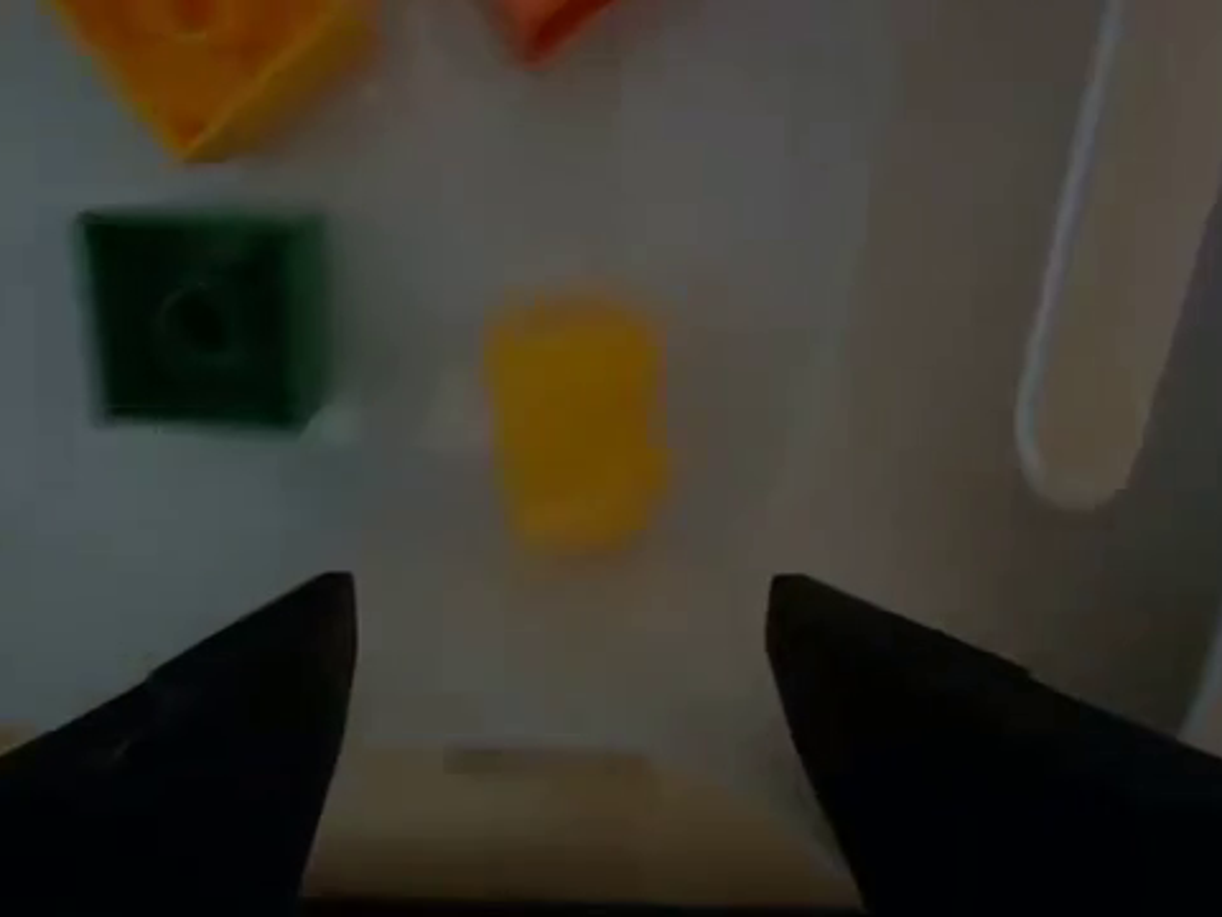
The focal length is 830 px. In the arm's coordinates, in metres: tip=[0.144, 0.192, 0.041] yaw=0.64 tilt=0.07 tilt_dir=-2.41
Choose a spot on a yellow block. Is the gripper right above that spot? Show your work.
Yellow block: pixel (571, 419)
Going straight down, the gripper lands at: (571, 539)
Gap right in the picture ≈ -0.001 m
Gap up in the picture ≈ 0.019 m
Picture right, in the arm's axes = (cos(yaw), sin(yaw)) = (cos(0.64), sin(0.64)) = (0.802, 0.597)
Picture up, in the arm's axes = (-sin(yaw), cos(yaw)) = (-0.597, 0.802)
Move = gap right × picture right + gap up × picture up = -0.001 × (0.802, 0.597) + 0.019 × (-0.597, 0.802) = (-0.012, 0.015) m
Goal = tip + move = (0.144, 0.192) + (-0.012, 0.015) = (0.132, 0.207) m
Distance to move = √((-0.012)² + 0.015²) = 0.019 m
Lined up (within 0.02 m)? 0.019 < 0.02, so yes
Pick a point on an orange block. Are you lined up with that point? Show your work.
Orange block: pixel (202, 52)
Going straight down, the gripper lands at: (571, 539)
Gap right in the picture ≈ -0.055 m
Gap up in the picture ≈ 0.070 m
Picture right, in the arm's axes = (cos(yaw), sin(yaw)) = (cos(0.64), sin(0.64)) = (0.802, 0.597)
Picture up, in the arm's axes = (-sin(yaw), cos(yaw)) = (-0.597, 0.802)
Move = gap right × picture right + gap up × picture up = -0.055 × (0.802, 0.597) + 0.070 × (-0.597, 0.802) = (-0.086, 0.023) m
Goal = tip + move = (0.144, 0.192) + (-0.086, 0.023) = (0.058, 0.215) m
Distance to move = √((-0.086)² + 0.023²) = 0.089 m
Lined up (within 0.02 m)? 0.089 ≥ 0.02, so no
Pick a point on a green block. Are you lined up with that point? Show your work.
Green block: pixel (199, 312)
Going straight down, the gripper lands at: (571, 539)
Gap right in the picture ≈ -0.059 m
Gap up in the picture ≈ 0.033 m
Picture right, in the arm's axes = (cos(yaw), sin(yaw)) = (cos(0.64), sin(0.64)) = (0.802, 0.597)
Picture up, in the arm's axes = (-sin(yaw), cos(yaw)) = (-0.597, 0.802)
Move = gap right × picture right + gap up × picture up = -0.059 × (0.802, 0.597) + 0.033 × (-0.597, 0.802) = (-0.067, -0.009) m
Goal = tip + move = (0.144, 0.192) + (-0.067, -0.009) = (0.077, 0.183) m
Distance to move = √((-0.067)² + (-0.009)²) = 0.068 m
Lined up (within 0.02 m)? 0.068 ≥ 0.02, so no
